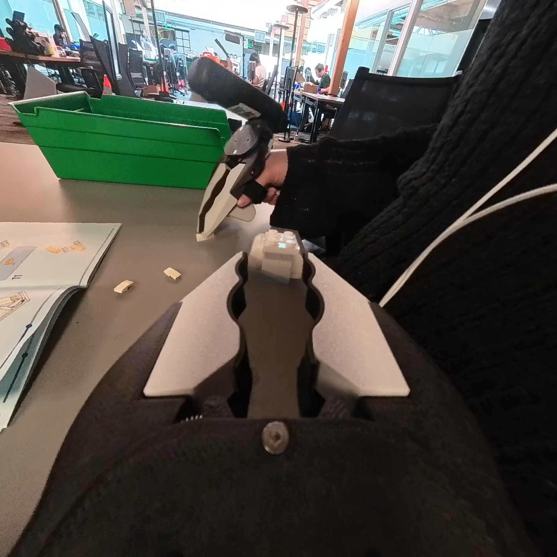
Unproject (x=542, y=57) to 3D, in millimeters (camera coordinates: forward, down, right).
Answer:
(127, -120, 143)

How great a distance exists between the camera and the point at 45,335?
0.172 m

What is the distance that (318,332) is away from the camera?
0.081 metres

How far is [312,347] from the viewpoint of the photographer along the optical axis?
7.6 cm

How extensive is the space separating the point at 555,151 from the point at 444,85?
670 mm

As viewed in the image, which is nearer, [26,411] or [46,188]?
[26,411]

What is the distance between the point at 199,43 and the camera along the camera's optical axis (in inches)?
190.30

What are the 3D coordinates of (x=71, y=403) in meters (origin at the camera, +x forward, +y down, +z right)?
(0.153, 0.082, -0.135)

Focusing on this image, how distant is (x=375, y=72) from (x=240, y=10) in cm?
295.6

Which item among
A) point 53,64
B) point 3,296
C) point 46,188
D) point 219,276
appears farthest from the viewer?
point 53,64

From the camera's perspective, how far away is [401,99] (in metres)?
0.679

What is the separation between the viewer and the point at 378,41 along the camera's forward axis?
4.866 m

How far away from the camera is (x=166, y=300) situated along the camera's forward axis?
0.227 metres

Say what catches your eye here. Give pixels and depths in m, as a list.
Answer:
- white assembly [277,256]: 0.124 m

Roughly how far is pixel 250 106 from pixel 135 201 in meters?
0.229

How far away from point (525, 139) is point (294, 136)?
5562 mm

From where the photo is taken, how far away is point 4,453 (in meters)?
0.131

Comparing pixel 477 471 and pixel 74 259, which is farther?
pixel 74 259
